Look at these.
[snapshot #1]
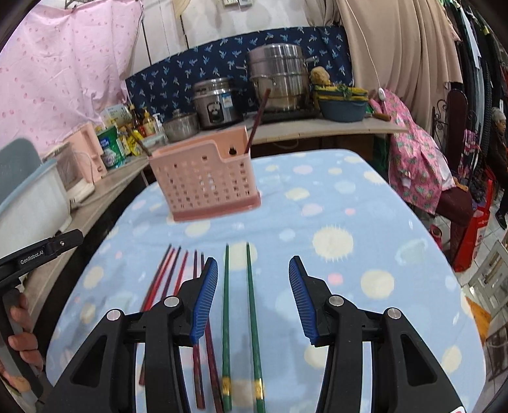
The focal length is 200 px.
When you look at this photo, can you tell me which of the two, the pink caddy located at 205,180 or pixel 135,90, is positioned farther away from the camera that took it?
That would be pixel 135,90.
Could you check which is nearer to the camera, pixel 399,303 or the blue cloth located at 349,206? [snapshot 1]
Pixel 399,303 is closer to the camera.
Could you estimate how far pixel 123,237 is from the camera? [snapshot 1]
Estimated at 15.4 inches.
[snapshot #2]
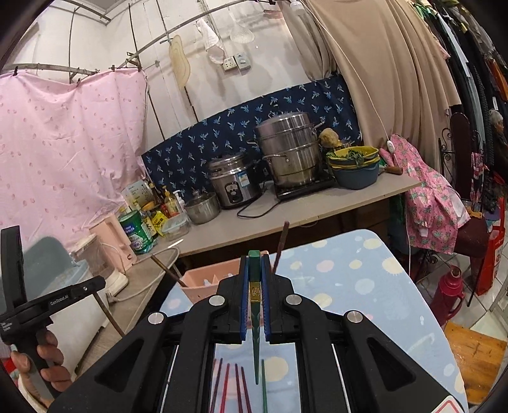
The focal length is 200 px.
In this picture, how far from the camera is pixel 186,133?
About 44.4 inches from the camera.
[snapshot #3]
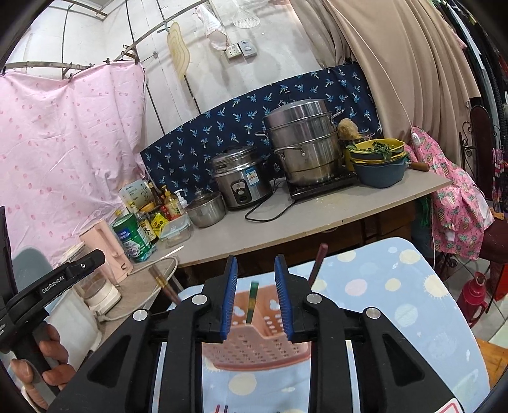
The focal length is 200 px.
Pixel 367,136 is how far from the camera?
Depth: 30.1 inches.
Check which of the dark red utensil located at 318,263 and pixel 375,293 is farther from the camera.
The more distant is pixel 375,293.
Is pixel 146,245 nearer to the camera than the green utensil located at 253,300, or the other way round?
The green utensil located at 253,300 is closer to the camera.
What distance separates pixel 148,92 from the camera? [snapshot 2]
Approximately 43.0 inches.
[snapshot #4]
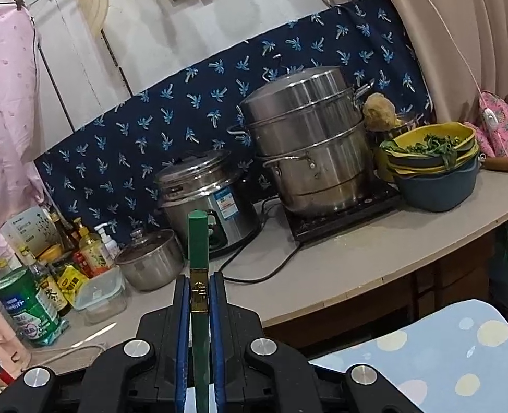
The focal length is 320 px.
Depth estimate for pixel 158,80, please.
Roughly 42.4 inches.
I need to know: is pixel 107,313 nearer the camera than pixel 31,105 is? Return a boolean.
true
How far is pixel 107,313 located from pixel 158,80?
Somewhere around 32.1 inches.
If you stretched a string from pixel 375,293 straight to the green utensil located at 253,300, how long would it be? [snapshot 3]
It comes to 10.7 inches.
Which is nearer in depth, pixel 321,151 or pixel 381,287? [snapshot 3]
Should be pixel 381,287.
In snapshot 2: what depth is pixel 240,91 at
Somewhere near 43.8 inches.
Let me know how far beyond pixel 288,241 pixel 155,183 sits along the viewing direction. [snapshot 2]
Pixel 155,183 is farther by 17.8 inches.
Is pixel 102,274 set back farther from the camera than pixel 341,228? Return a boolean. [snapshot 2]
false
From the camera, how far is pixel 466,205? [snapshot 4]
Maybe 24.2 inches.
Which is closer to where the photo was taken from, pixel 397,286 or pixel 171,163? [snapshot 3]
Looks like pixel 397,286.
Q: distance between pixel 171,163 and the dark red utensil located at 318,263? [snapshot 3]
My estimate is 45.6 inches.
